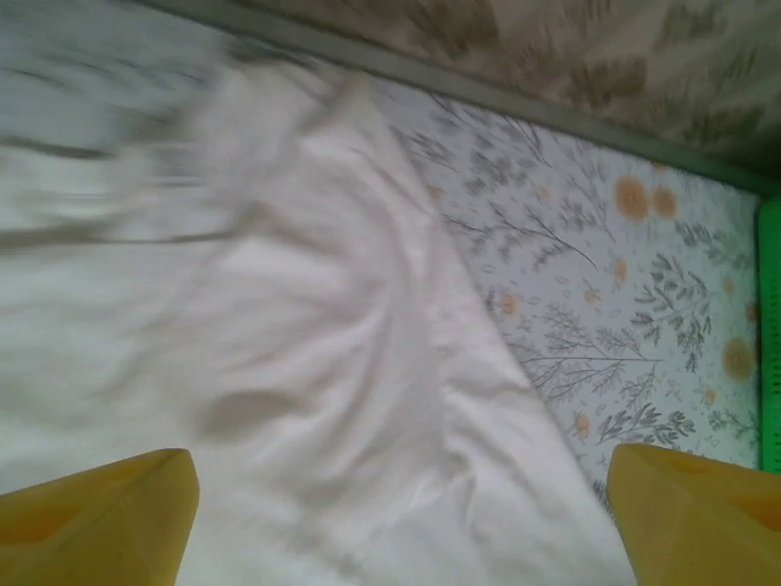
The white cloth at (x=313, y=347) is the destination. Which way should the leaf-printed table cover at (x=608, y=256) be pushed: left or right? left
If the gripper moves 100 mm straight forward, do its fingertips overshoot the position level with the white cloth at (x=313, y=347)? Write 1 for yes and 0 for no. 0
In image coordinates, must the leaf-printed table cover at (x=608, y=256) move up or down to reach the white cloth at (x=313, y=347)? down
